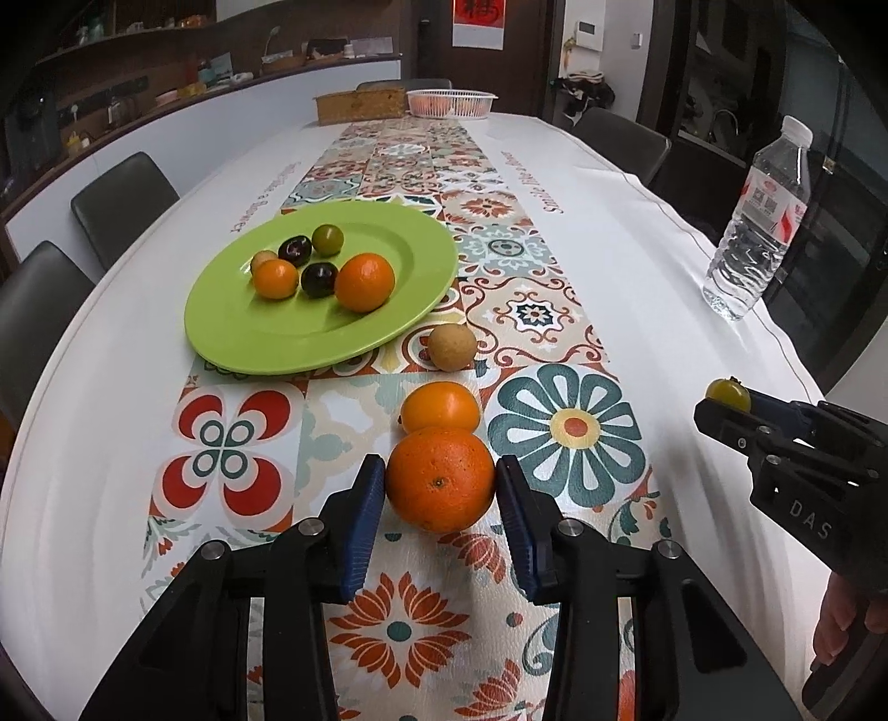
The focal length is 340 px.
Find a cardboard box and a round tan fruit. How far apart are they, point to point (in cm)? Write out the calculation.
Cardboard box: pixel (359, 106), depth ≈ 71.7 cm
Round tan fruit: pixel (451, 347), depth ≈ 18.4 cm
Difference across the image ≈ 78.0 cm
Depth difference = 71.7 - 18.4 = 53.3 cm
Straight-line distance = sqrt(difference across the image^2 + depth difference^2) = sqrt(78.0^2 + 53.3^2) = 94.5 cm
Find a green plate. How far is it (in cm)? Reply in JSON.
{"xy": [267, 344], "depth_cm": 19.3}
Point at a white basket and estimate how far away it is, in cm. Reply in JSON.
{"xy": [451, 103], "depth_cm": 71.5}
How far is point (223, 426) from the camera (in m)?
0.172
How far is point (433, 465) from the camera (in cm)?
10.9
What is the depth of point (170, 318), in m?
0.232
